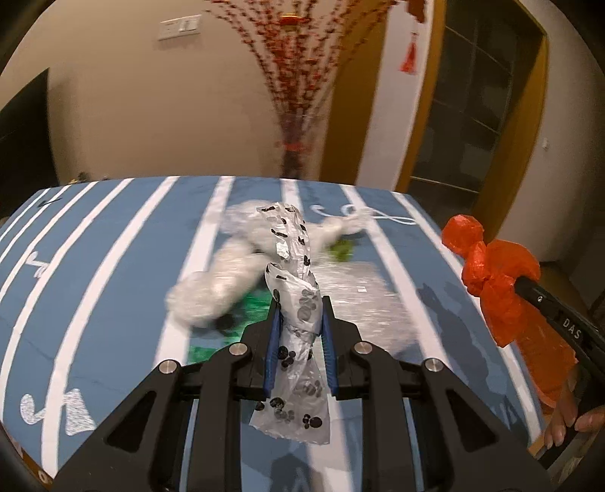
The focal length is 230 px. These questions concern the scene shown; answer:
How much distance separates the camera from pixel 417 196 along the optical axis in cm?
137.0

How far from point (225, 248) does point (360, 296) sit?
0.15 meters

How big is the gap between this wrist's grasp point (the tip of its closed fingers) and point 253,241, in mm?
151

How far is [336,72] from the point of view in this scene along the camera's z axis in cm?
64.9

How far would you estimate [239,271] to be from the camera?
0.22 metres

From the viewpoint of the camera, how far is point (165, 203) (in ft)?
1.18

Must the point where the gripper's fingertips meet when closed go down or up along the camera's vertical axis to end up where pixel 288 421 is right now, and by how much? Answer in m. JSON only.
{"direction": "down", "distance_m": 0.047}

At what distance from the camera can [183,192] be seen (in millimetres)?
399

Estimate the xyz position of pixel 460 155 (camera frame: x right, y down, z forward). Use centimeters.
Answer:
(104.2, -59.2, 119.0)

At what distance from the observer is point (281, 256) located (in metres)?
0.13

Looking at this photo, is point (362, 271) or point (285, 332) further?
point (362, 271)

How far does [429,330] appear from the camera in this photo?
22.6 cm

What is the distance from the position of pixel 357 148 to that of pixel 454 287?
0.71 m

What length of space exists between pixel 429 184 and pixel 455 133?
0.39m

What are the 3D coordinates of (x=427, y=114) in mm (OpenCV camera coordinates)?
(520, -544, 754)

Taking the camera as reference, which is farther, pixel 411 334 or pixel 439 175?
pixel 439 175

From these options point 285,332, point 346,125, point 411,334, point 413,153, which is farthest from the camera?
point 413,153

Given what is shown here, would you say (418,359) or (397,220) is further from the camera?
(397,220)

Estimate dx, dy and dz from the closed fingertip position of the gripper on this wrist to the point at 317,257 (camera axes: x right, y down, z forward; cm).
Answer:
(1.8, -2.2, 13.0)

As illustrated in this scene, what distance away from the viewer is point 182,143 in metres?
0.76

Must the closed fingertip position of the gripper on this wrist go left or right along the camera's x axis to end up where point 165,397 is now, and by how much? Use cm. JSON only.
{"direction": "left", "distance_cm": 3.9}

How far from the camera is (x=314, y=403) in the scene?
0.09 metres

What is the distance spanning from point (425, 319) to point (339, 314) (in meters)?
0.13

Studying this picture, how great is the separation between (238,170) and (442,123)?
1.18 meters

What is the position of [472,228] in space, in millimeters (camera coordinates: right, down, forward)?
(186, -19, 205)

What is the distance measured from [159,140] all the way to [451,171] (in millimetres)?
1645

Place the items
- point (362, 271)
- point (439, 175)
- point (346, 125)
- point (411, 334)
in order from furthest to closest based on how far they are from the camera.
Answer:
point (439, 175)
point (346, 125)
point (362, 271)
point (411, 334)
